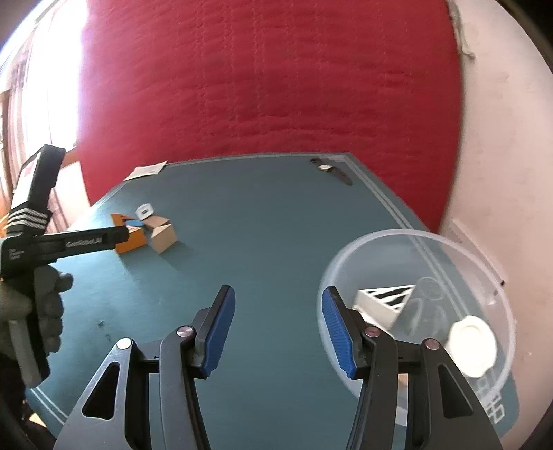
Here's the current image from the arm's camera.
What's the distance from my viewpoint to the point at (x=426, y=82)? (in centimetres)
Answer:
about 46.9 cm
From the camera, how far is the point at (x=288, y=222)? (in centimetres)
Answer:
about 32.1 cm
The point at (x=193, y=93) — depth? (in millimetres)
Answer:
about 559 mm
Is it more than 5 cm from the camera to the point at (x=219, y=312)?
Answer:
yes
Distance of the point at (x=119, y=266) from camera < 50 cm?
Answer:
yes
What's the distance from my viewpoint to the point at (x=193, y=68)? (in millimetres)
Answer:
about 508 mm
